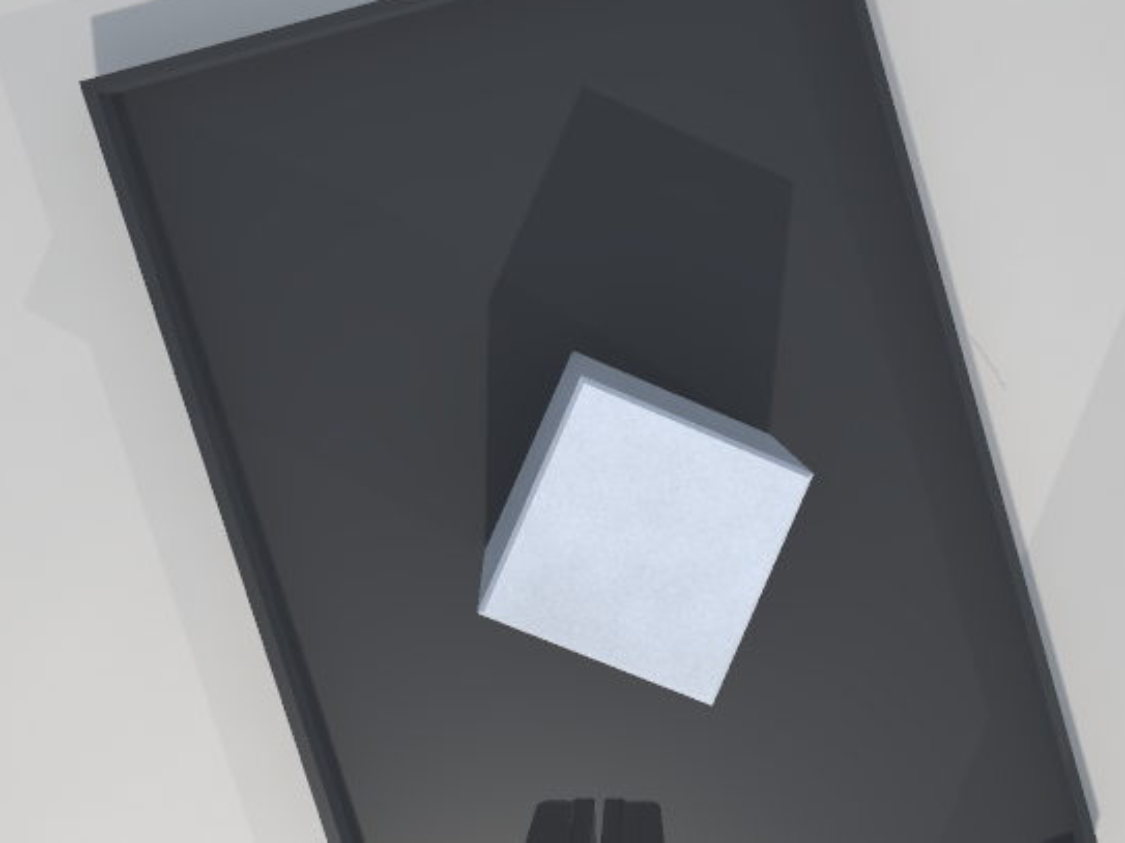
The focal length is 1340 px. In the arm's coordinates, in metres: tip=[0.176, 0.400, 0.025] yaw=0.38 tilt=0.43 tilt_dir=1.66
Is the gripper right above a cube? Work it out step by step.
Cube: at (641, 529)
Spot straight below the gripper: (567, 547)
Offset right in the picture: about 0.014 m
Offset up in the picture: about 0.003 m
Picture right, in the arm's axes = (cos(yaw), sin(yaw)) = (cos(0.38), sin(0.38)) = (0.929, 0.371)
Picture up, in the arm's axes = (-sin(yaw), cos(yaw)) = (-0.371, 0.929)
Move = offset right * picture right + offset up * picture up = 0.014 * (0.929, 0.371) + 0.003 * (-0.371, 0.929) = (0.012, 0.008) m
New position = tip + move = (0.176, 0.400) + (0.012, 0.008) = (0.188, 0.408) m
Distance to move = sqrt(0.012^2 + 0.008^2) = 0.014 m
Lined up (within 0.02 m)? 0.014 < 0.02, so yes
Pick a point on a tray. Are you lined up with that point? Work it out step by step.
Tray: at (649, 237)
Spot straight below the gripper: (567, 547)
Offset right in the picture: about 0.020 m
Offset up in the picture: about 0.058 m
Picture right, in the arm's axes = (cos(yaw), sin(yaw)) = (cos(0.38), sin(0.38)) = (0.929, 0.371)
Picture up, in the arm's axes = (-sin(yaw), cos(yaw)) = (-0.371, 0.929)
Move = offset right * picture right + offset up * picture up = 0.020 * (0.929, 0.371) + 0.058 * (-0.371, 0.929) = (-0.003, 0.061) m
New position = tip + move = (0.176, 0.400) + (-0.003, 0.061) = (0.173, 0.461) m
Distance to move = sqrt((-0.003)^2 + 0.061^2) = 0.061 m
Lined up (within 0.02 m)? 0.061 >= 0.02, so no
